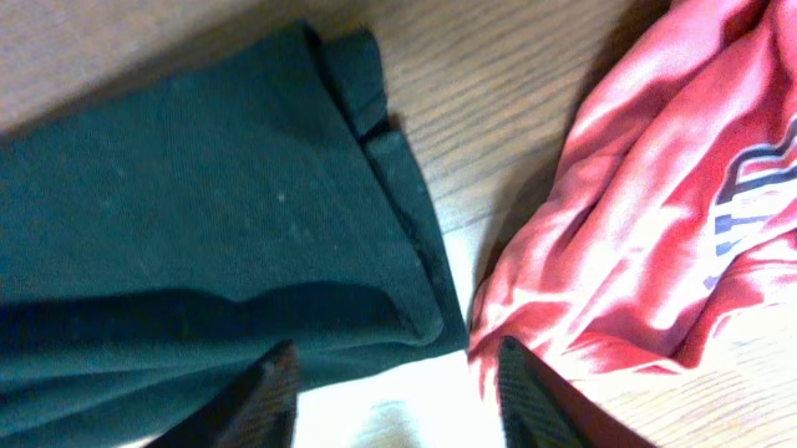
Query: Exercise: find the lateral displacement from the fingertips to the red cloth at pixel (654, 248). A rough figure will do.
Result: Right by 12 cm
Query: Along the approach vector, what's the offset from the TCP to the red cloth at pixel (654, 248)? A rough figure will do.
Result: 9 cm
